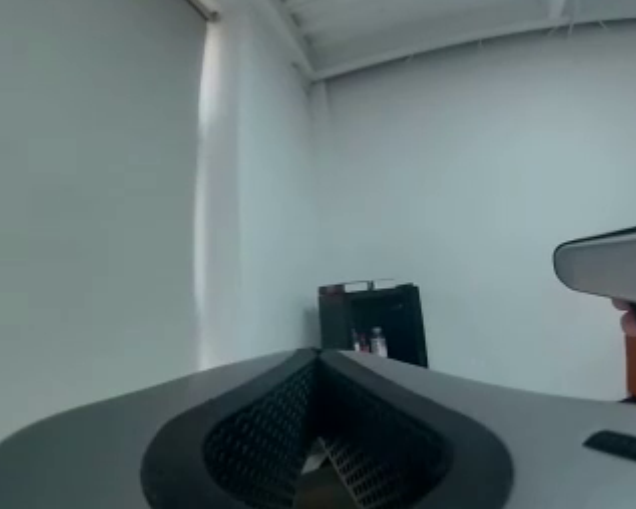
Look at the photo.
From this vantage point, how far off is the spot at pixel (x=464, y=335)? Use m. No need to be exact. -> 1.8
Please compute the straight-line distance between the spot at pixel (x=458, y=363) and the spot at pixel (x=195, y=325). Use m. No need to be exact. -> 1.6
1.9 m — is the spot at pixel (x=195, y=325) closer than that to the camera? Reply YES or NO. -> YES
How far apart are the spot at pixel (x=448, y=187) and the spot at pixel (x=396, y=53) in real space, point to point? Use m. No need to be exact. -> 1.1
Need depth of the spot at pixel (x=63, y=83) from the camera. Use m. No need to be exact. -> 0.7
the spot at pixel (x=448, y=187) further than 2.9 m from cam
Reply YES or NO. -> NO
